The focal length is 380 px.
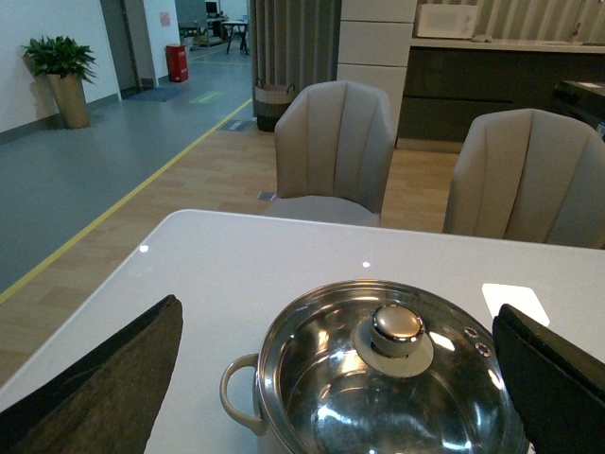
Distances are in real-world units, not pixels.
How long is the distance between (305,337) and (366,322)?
0.269 ft

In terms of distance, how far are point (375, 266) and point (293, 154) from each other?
0.915m

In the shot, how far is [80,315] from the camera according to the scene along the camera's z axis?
0.594 metres

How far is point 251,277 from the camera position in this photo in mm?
685

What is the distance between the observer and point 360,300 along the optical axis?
431 mm

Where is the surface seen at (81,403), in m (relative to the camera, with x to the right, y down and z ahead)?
(-0.037, 0.029, 0.063)

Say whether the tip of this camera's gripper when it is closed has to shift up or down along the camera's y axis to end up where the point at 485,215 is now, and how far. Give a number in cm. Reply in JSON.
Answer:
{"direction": "up", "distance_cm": 7.7}

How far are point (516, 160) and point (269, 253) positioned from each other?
2.833 feet

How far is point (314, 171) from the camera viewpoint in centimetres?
160.2

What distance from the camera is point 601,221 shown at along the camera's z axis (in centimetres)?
105.0

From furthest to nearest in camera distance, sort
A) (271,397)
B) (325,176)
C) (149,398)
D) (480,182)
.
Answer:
(325,176) → (480,182) → (271,397) → (149,398)

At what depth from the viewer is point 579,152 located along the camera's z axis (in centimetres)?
108.4

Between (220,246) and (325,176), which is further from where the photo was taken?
(325,176)

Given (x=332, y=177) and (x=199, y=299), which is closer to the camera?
(x=199, y=299)

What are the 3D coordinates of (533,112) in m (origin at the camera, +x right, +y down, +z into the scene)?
(0.716, -0.372, 1.155)

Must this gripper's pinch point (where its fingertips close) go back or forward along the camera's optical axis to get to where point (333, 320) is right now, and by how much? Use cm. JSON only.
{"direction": "forward", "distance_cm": 31.7}

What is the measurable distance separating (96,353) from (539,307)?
71.8 centimetres

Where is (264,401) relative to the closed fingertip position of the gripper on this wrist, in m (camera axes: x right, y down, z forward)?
(-0.040, 0.119, 0.212)

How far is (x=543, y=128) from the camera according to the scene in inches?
44.39

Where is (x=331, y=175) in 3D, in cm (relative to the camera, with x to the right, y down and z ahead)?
(12.6, -24.3, 160.5)

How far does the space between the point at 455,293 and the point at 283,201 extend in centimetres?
102.4

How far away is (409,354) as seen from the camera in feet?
1.032

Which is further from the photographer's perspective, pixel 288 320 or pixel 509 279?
pixel 509 279

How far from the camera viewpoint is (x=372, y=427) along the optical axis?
0.396m

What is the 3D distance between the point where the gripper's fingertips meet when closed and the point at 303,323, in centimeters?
30.6

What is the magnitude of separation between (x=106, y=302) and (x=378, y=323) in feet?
1.621

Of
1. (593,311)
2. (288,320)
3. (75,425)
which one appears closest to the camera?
(75,425)
